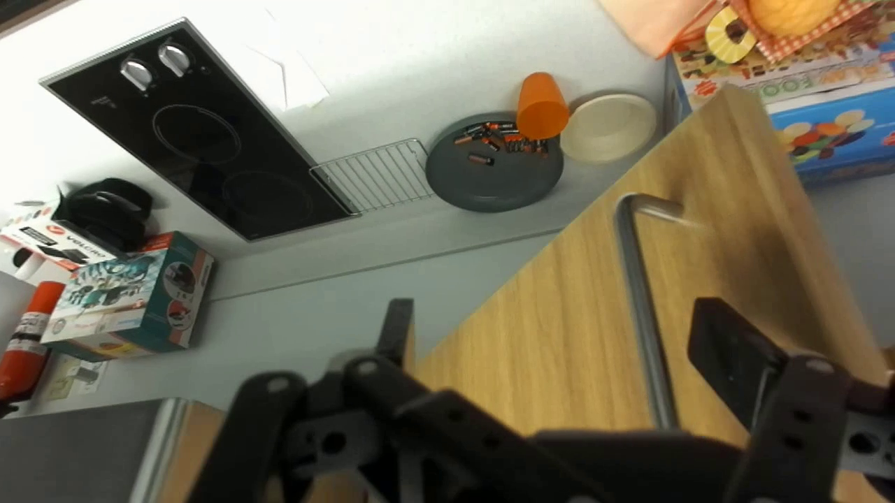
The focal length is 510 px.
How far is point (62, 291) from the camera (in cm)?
134.9
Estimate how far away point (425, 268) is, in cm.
106.5
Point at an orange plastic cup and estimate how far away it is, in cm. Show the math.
Pixel: (541, 105)
Edge pixels: (543, 72), (543, 139)
Apparent size = 139 − 72 = 67 px
Real size ≈ 10.2 cm
Depth = focal length × real size / apparent size = 510 × 10.2 / 67 = 77.6 cm
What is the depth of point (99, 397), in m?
1.24
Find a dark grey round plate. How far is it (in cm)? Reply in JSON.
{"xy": [489, 192], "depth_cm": 100.9}
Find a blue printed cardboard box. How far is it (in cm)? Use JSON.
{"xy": [840, 133], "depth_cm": 65.8}
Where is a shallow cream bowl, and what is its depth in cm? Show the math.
Pixel: (609, 129)
Edge pixels: (560, 144), (657, 112)
Apparent size = √((657 − 560)² + (144 − 112)²) = 102 px
Real size ≈ 16.1 cm
Depth = focal length × real size / apparent size = 510 × 16.1 / 102 = 80.5 cm
